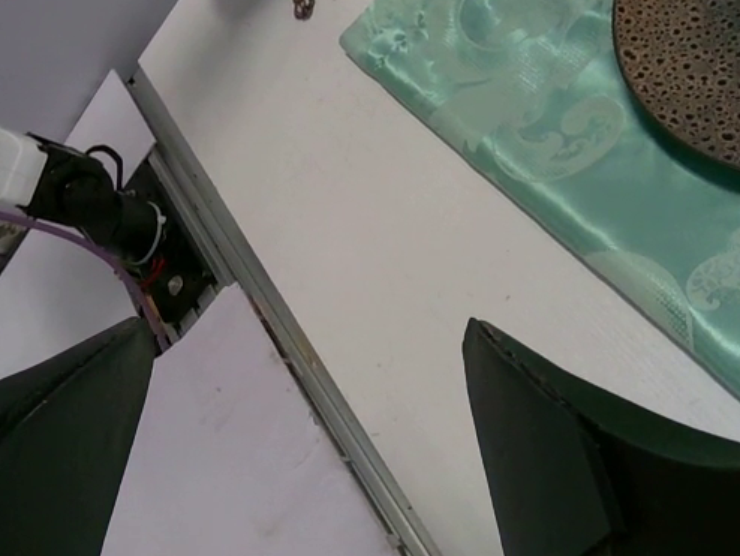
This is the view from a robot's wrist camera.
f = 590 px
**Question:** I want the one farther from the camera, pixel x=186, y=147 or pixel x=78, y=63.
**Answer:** Pixel x=78, y=63

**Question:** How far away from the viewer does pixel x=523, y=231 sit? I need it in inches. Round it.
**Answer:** 15 in

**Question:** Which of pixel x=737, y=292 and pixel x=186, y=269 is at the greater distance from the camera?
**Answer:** Pixel x=186, y=269

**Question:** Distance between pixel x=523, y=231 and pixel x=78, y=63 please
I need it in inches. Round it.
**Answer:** 25 in

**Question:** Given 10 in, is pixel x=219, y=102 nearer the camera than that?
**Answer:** No

